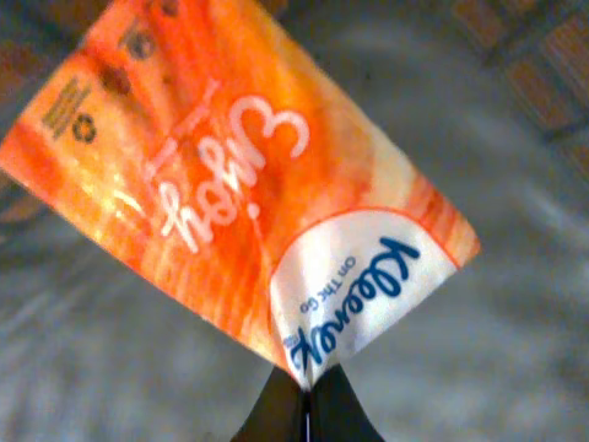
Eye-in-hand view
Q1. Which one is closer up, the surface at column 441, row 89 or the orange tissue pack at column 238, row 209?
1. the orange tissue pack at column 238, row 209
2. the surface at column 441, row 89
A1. 1. the orange tissue pack at column 238, row 209

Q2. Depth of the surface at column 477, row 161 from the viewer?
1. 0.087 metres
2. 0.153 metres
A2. 2. 0.153 metres

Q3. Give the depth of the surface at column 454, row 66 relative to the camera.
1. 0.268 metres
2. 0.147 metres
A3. 2. 0.147 metres

